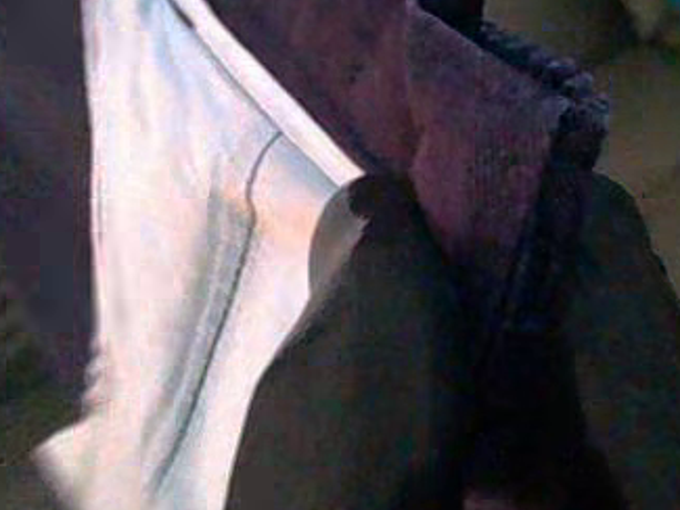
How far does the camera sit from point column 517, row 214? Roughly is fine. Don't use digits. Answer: seven centimetres
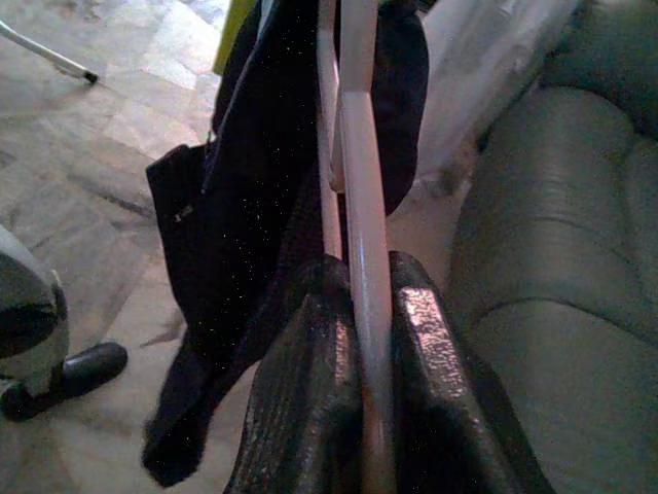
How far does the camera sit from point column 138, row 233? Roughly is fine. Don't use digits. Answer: eighty-nine centimetres
